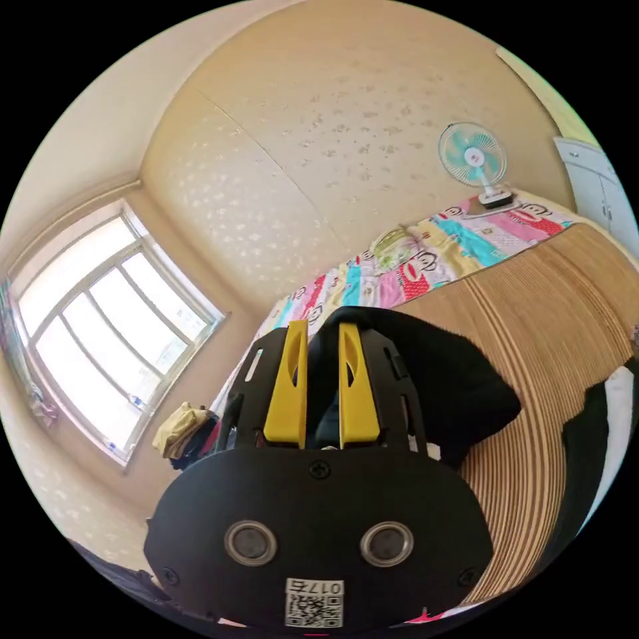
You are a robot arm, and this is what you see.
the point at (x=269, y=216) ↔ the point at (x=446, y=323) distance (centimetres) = 151
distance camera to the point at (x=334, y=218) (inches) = 50
